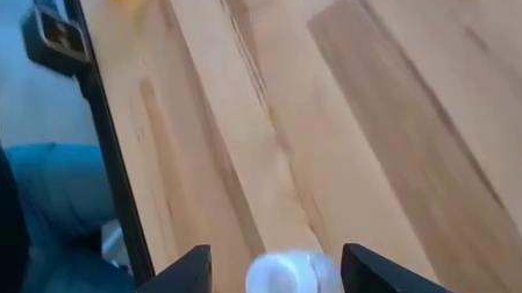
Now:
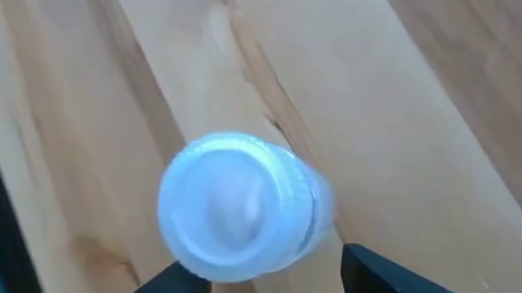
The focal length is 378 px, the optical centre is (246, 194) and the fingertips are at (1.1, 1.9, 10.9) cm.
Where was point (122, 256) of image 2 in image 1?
out of view
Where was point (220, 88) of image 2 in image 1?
[281, 205]
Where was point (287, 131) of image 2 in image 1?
[317, 230]
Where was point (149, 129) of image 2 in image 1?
[239, 227]
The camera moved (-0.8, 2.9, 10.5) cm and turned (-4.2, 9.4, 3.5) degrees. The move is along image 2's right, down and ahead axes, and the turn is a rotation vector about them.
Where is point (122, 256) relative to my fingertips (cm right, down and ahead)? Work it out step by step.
In image 1: out of view, so can't triangulate
Depth by eye ≈ 15.9 cm
Right of the camera = (x - centre x) · depth / focal length = (122 - 246) · 15.9 / 378 = -5.2 cm
Down from the camera = (y - centre y) · depth / focal length = (256 - 194) · 15.9 / 378 = 2.6 cm
Offset = (right, down, depth) - fingertips = (-5.2, 2.6, 15.9) - (1.1, 1.9, 10.9) = (-6.3, 0.7, 5.0) cm
Is that point where the fingertips would close? no
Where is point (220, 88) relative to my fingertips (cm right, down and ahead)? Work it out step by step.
In image 1: (281, 205)
Lens distortion: small
With the camera's turn undone = (281, 205) rotated by (4.2, -9.4, -3.5) degrees = (219, 177)
Shift in y = 177 - 88 = 89 px
Pixels from centre = 177 - 194 = -17 px
Depth = (focal length · move down - pixels from centre · move ahead) / shift = (378 · 2.9 - (-17) · 10.5) / 89 = (1096.2 - (-178.5)) / 89 = 1274.7 / 89 = 14.3 cm
Right of the camera = (x - centre x) · depth / focal length = (220 - 246) · 14.3 / 378 = -1.0 cm
Down from the camera = (y - centre y) · depth / focal length = (88 - 194) · 14.3 / 378 = -4.0 cm
Offset = (right, down, depth) - fingertips = (-1.0, -4.0, 14.3) - (1.1, 1.9, 10.9) = (-2.1, -5.9, 3.4) cm
Is that point where the fingertips would close? no
